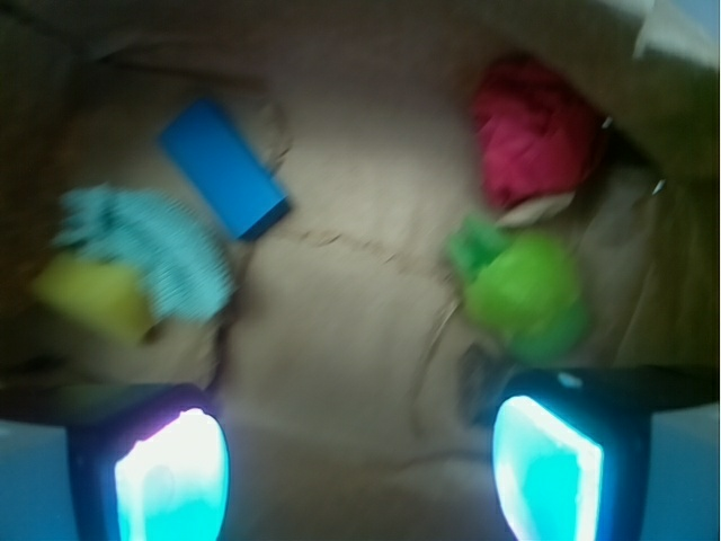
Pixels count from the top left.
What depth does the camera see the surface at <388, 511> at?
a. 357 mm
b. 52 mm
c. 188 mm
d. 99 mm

c

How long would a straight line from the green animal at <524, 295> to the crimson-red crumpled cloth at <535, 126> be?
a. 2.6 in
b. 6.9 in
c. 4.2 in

a

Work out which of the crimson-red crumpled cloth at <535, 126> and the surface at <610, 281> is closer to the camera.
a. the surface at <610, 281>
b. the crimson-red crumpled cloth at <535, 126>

b

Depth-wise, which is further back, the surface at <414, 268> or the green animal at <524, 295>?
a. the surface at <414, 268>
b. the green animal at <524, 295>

a

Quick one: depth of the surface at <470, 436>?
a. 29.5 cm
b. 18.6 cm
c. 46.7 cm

b

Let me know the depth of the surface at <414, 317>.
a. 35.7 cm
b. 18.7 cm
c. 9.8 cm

b

